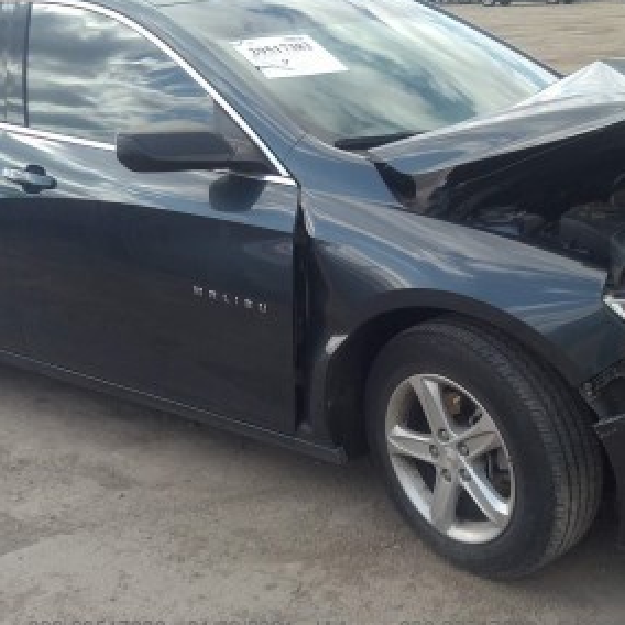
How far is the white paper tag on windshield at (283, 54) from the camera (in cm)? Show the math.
Edges: (232, 45), (347, 69)
Physical size ≈ 39.9 cm
Apparent size = √((347 - 232)² + (69 - 45)²) = 117 px
Focal length ≈ 1090 px
Depth = focal length × physical size / apparent size = 1090 × 39.9 / 117 = 371.7 cm
